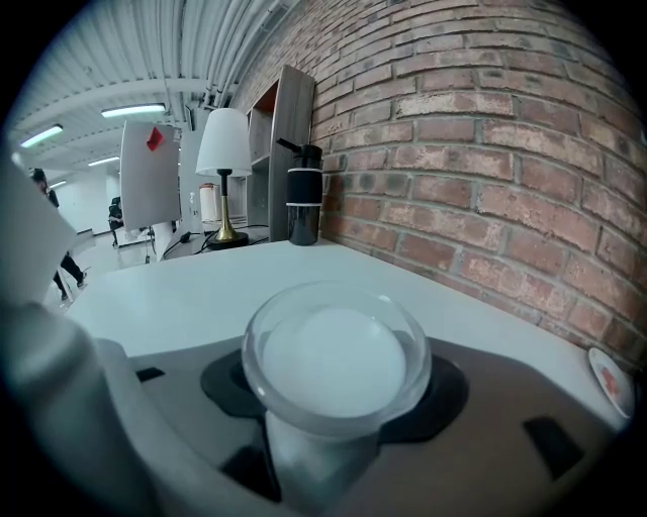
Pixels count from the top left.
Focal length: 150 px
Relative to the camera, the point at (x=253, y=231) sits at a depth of 56.0 centimetres.
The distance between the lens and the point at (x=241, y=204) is 111.1 centimetres.
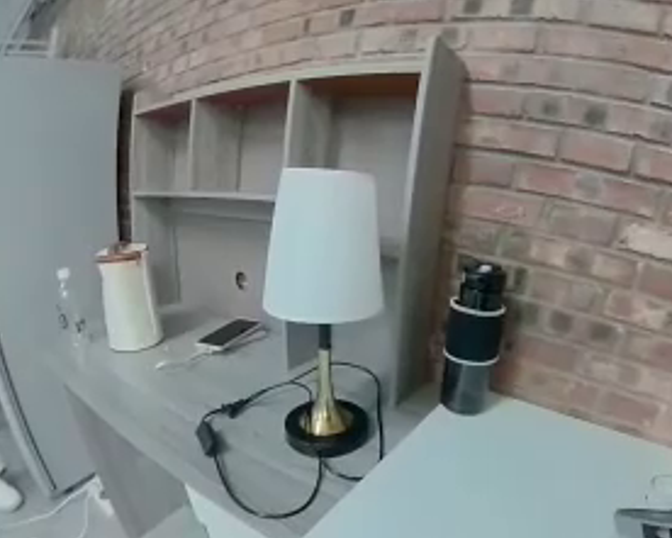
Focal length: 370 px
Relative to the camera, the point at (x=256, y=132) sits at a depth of 93.8 centimetres.
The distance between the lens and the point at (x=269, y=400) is 65.5 centimetres.
